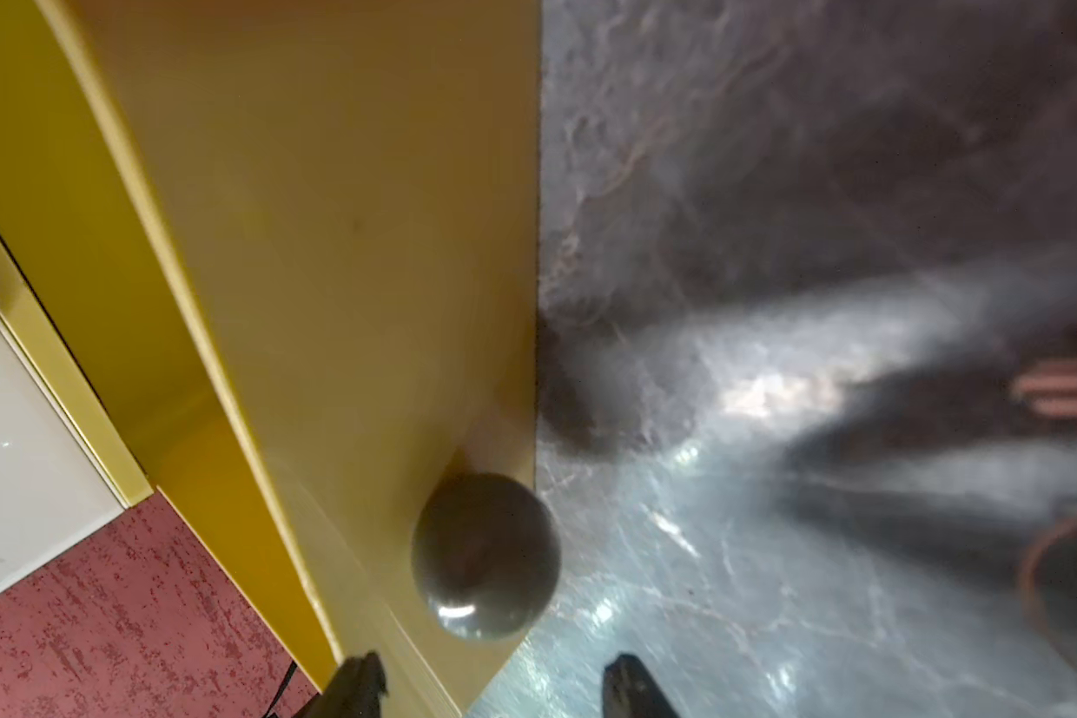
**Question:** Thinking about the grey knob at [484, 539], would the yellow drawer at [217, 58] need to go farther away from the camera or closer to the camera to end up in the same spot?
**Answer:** farther

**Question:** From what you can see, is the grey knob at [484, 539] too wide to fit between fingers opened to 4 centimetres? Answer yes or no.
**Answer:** no

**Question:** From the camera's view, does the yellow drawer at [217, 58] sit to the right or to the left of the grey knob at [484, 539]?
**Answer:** left

